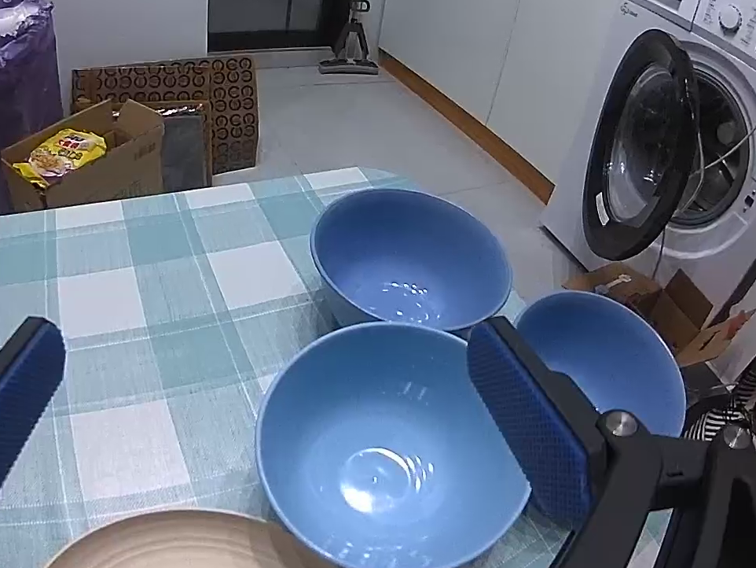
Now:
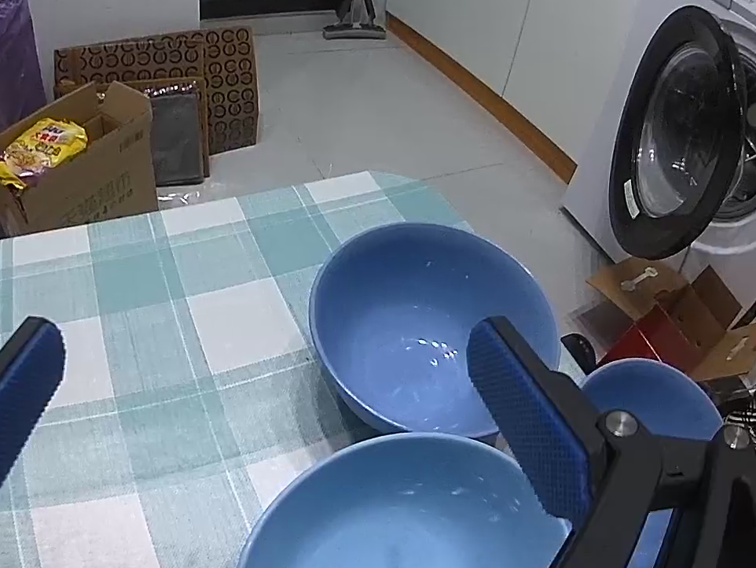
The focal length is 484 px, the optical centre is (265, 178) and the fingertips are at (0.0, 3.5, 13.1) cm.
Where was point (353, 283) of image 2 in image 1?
[348, 235]
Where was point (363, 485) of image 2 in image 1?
[357, 373]
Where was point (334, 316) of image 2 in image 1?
[333, 256]
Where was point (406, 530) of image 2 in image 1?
[395, 425]
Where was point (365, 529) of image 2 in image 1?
[360, 421]
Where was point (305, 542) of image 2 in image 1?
[307, 430]
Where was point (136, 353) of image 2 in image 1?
[165, 292]
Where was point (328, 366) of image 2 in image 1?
[331, 285]
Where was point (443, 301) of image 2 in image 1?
[427, 258]
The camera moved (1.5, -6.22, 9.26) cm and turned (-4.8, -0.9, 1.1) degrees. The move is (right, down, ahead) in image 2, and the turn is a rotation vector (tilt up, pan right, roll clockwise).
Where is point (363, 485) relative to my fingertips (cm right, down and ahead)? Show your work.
Same point in image 1: (357, 373)
Lens distortion: too large to triangulate
Depth by eye ~ 21.9 cm
Right of the camera ~ 5.3 cm
Down from the camera ~ 16.6 cm
From the fingertips = (right, down, depth) - fingertips = (5.3, 16.6, 21.9) - (0.0, 3.5, 13.1) = (5.3, 13.1, 8.8) cm
If I closed now, would that point be between the fingertips? no
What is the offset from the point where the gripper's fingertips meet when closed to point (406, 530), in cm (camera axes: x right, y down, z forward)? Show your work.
Same point in image 1: (395, 425)
Lens distortion: too large to triangulate
Depth by eye ~ 22.3 cm
Right of the camera ~ 8.4 cm
Down from the camera ~ 21.0 cm
From the fingertips = (right, down, depth) - fingertips = (8.4, 21.0, 22.3) - (0.0, 3.5, 13.1) = (8.4, 17.5, 9.2) cm
If I closed now, would that point be between the fingertips? no
